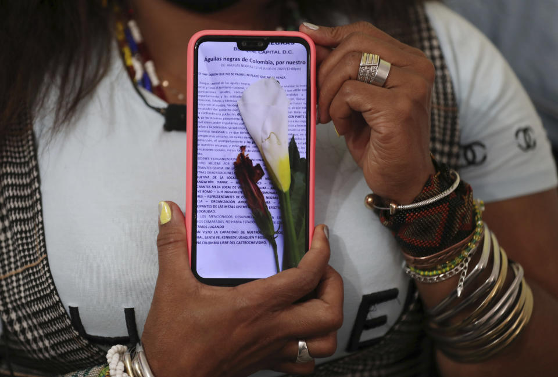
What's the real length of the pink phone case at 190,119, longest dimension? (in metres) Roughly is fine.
0.15 m
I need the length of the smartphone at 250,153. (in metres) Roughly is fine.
0.16 m
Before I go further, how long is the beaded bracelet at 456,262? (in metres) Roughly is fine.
0.06 m
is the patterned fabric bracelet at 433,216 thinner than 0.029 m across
No
